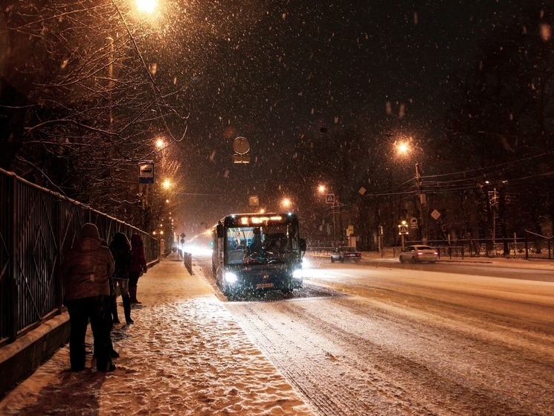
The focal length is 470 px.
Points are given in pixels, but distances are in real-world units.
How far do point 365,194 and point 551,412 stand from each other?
53.6 meters

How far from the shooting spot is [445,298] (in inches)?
517

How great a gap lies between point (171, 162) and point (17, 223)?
89.0ft

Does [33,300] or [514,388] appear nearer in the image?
[514,388]

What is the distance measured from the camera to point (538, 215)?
42.0 m

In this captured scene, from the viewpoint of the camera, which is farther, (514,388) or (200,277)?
(200,277)

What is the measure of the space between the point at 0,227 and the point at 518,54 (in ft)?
134

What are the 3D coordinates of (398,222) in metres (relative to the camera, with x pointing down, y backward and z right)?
(2.10, -66.14, 17.12)

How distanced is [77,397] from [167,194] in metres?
38.0

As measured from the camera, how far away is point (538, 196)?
1539 inches

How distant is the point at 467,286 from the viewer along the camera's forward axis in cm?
1607

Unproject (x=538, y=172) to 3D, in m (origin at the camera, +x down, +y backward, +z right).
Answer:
(-2.96, -38.89, 21.73)

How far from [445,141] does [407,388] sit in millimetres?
42647

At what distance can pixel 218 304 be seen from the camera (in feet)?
41.2

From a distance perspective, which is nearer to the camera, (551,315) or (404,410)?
(404,410)

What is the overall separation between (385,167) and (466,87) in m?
15.8

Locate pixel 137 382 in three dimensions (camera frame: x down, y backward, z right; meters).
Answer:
(2.02, -5.40, -1.61)

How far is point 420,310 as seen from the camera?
10948mm

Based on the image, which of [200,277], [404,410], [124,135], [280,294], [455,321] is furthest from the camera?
[200,277]

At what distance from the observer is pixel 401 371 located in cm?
596

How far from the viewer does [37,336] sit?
5.97m

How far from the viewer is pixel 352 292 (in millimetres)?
15385

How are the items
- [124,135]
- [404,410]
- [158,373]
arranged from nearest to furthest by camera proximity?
[404,410] → [158,373] → [124,135]
